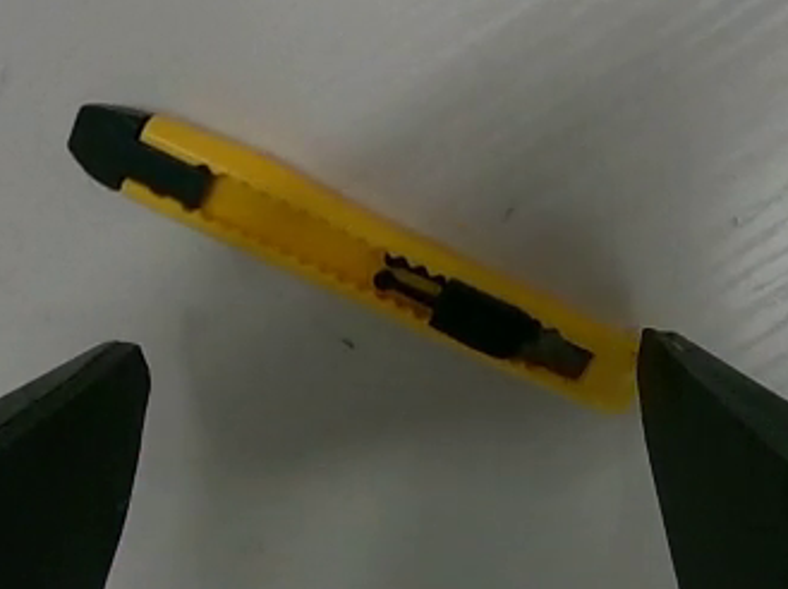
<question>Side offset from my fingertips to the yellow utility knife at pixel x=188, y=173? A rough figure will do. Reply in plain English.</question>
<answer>32 millimetres left or so.</answer>
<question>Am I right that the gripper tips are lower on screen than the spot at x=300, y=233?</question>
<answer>Yes.</answer>
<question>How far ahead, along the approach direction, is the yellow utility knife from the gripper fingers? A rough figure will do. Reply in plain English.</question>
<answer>The yellow utility knife: 22 millimetres.</answer>
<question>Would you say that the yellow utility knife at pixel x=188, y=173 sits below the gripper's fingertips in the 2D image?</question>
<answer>No.</answer>
